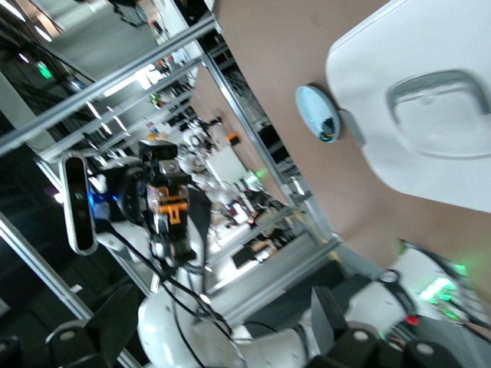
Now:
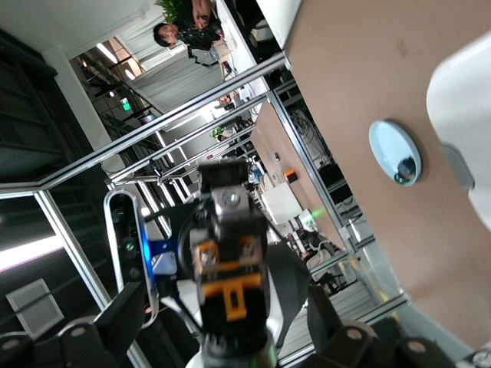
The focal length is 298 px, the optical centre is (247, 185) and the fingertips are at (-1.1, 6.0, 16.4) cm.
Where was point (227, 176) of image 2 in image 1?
[166, 153]
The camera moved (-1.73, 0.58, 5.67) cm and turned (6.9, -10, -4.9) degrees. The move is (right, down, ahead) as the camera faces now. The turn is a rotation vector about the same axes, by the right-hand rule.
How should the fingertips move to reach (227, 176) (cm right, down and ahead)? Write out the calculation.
Same point in image 1: (166, 153)
Lens distortion: small
With the camera's turn undone = (166, 153) rotated by (-6.9, 10, 4.9) degrees = (222, 185)
Shift in y = 185 - 176 = 9 px, too small to triangulate
Estimated depth ≈ 16.9 cm
Right of the camera = (x - centre x) · depth / focal length = (227 - 247) · 16.9 / 298 = -1.1 cm
Down from the camera = (y - centre y) · depth / focal length = (176 - 185) · 16.9 / 298 = -0.5 cm
From the fingertips = (right, down, depth) - fingertips = (-1.1, -0.5, 16.9) - (-1.1, 6.0, 16.4) = (0.0, -6.5, 0.5) cm
Between the fingers? no
